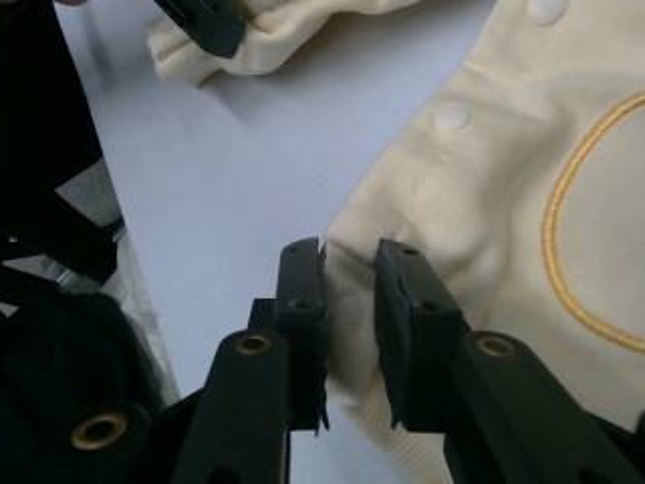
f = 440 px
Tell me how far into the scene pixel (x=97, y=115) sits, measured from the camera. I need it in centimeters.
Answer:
28.5 cm
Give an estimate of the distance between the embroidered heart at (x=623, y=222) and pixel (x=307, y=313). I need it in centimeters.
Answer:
7.0 cm
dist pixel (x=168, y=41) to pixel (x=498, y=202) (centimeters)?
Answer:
16.3 cm
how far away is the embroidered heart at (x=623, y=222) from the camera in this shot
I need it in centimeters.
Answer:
9.2 cm
